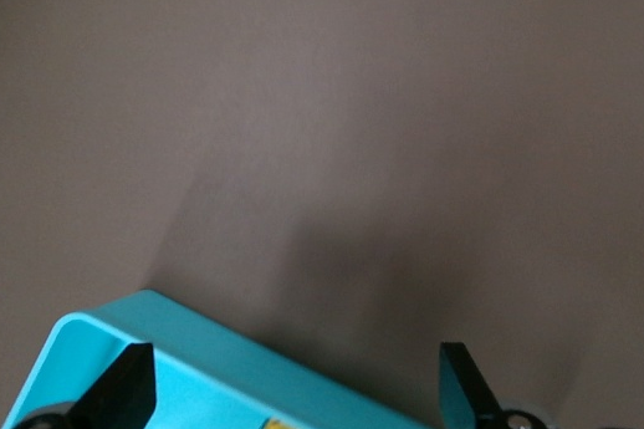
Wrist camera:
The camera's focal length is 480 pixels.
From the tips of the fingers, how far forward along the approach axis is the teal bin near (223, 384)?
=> about 0.094 m
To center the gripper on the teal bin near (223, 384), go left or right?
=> left
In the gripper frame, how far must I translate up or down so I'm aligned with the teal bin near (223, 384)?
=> down 0.065 m
